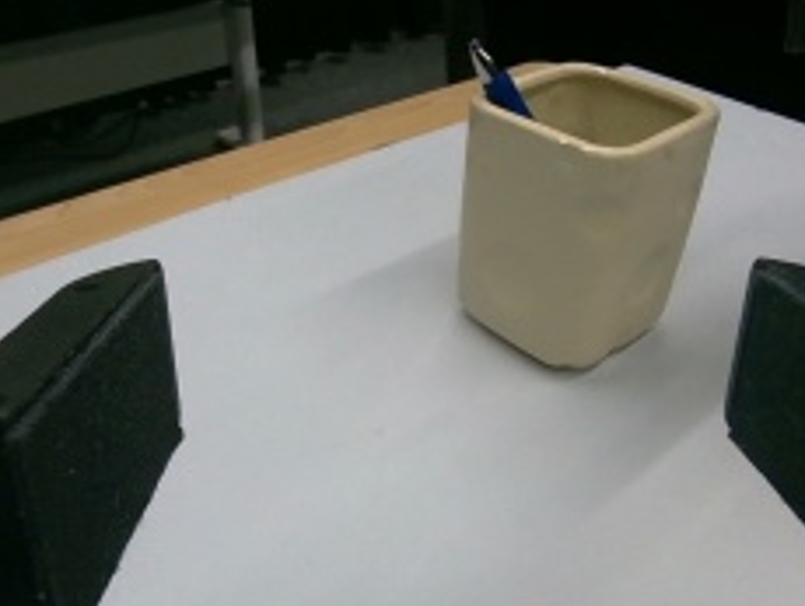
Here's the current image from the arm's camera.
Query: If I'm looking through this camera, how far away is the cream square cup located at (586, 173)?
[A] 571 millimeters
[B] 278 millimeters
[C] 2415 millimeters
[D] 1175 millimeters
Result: [B] 278 millimeters
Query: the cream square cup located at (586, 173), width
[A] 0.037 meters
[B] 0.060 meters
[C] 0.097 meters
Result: [C] 0.097 meters
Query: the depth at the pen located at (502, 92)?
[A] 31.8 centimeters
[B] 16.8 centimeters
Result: [A] 31.8 centimeters
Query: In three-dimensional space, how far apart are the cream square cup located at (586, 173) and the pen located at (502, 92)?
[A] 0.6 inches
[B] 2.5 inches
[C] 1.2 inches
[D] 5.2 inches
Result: [B] 2.5 inches
